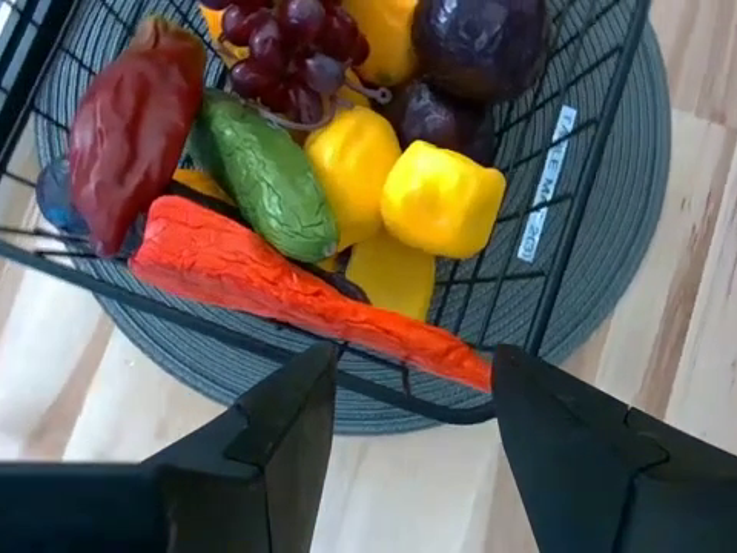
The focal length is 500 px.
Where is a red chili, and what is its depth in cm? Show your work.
Position in the image: (140, 100)
Edges: (76, 114), (180, 156)
Size in pixels = √((180 - 76)² + (156 - 114)²) = 112 px
Actual size ≈ 4.0 cm
Distance from the camera = focal length · actual size / size in pixels = 500 · 4.0 / 112 = 17.9 cm
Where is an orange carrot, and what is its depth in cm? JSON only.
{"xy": [206, 260], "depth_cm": 16.7}
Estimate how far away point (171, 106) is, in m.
0.19
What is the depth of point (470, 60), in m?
0.21
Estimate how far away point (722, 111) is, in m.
0.30
